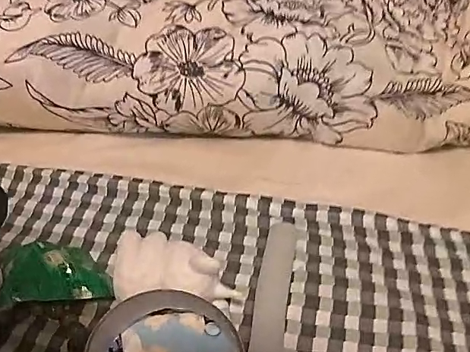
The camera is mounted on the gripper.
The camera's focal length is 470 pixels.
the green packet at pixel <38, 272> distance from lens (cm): 29
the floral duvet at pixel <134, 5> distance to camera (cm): 43
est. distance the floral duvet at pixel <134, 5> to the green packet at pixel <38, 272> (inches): 12
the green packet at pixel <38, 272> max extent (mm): 65
